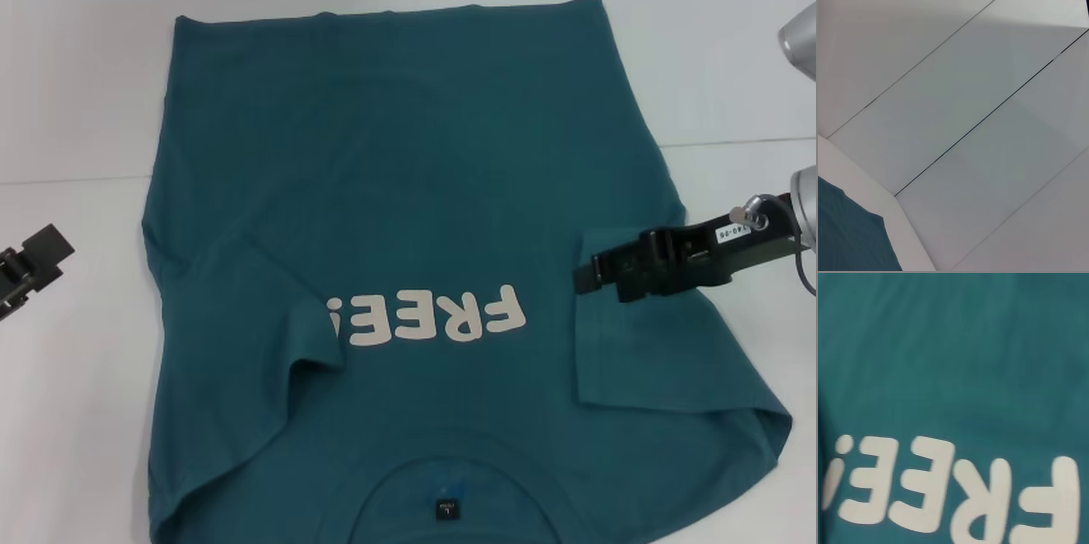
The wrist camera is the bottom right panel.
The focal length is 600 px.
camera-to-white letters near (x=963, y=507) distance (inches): 13.2
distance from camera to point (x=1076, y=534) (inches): 11.8
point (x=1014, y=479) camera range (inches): 12.8
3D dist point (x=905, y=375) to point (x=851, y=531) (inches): 4.0
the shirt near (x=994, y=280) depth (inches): 14.7
